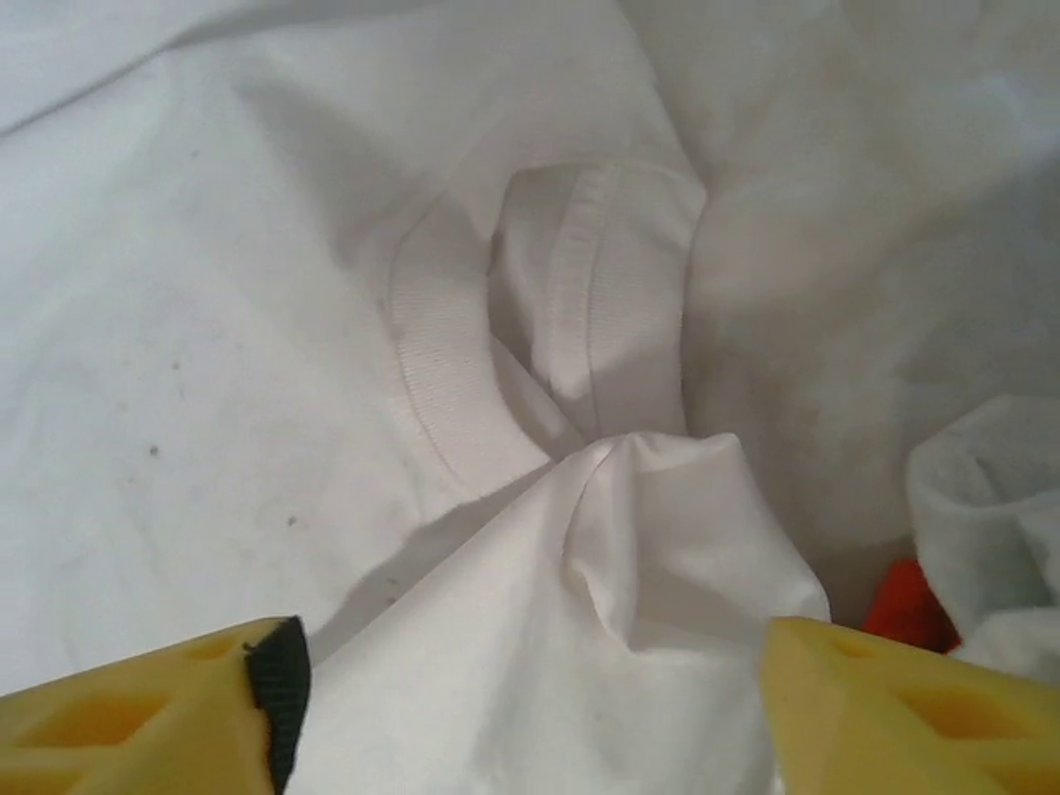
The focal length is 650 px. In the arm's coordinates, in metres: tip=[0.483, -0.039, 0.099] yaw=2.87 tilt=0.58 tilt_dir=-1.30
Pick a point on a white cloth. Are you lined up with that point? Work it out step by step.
White cloth: at (343, 260)
Spot straight below the gripper: (620, 564)
Error right in the image ≈ -0.089 m
Error up in the image ≈ 0.084 m
Image right, in the arm's axes = (cos(yaw), sin(yaw)) = (cos(2.87), sin(2.87)) = (-0.963, 0.268)
Image up, in the arm's axes = (-sin(yaw), cos(yaw)) = (-0.268, -0.963)
Move = error right × image right + error up × image up = -0.089 × (-0.963, 0.268) + 0.084 × (-0.268, -0.963) = (0.063, -0.105) m
Goal = tip + move = (0.483, -0.039) + (0.063, -0.105) = (0.546, -0.144) m
Length of the move = √(0.063² + (-0.105)²) = 0.122 m
Lined up (within 0.02 m)? 0.122 ≥ 0.02, so no
